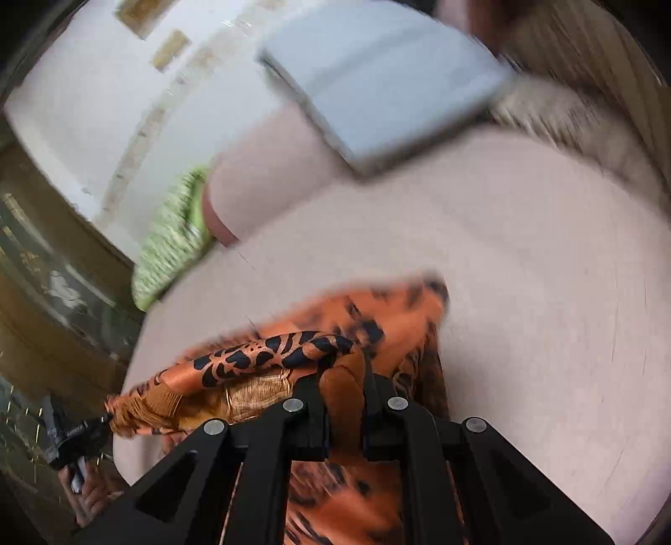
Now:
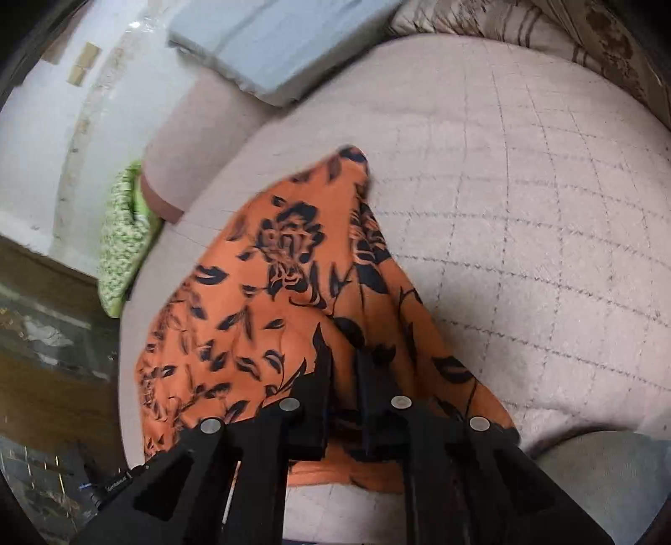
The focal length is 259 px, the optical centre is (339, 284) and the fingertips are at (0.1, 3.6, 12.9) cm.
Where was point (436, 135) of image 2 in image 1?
[522, 289]
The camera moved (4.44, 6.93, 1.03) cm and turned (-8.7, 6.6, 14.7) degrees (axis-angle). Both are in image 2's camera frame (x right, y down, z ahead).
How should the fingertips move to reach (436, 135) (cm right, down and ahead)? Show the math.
In image 1: (522, 289)
Lens distortion: too large to triangulate
Depth by eye ~ 19.0 cm
Right of the camera ~ 8.6 cm
Down from the camera ~ -13.2 cm
From the fingertips = (right, down, depth) - fingertips = (8.6, -13.2, 19.0) - (0.1, 3.6, 12.9) = (8.5, -16.8, 6.1) cm
Between the fingers? no
